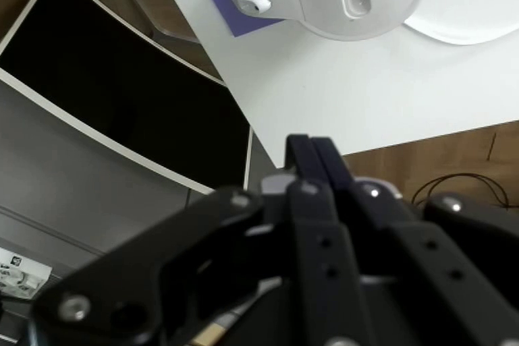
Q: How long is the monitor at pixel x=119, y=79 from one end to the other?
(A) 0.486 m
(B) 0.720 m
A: (B)
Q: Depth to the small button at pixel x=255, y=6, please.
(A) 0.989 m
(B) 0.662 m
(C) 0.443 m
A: (C)
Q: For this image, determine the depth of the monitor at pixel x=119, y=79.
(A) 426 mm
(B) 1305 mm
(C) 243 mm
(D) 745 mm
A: (B)
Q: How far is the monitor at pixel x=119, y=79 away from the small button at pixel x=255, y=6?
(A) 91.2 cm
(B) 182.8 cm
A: (A)
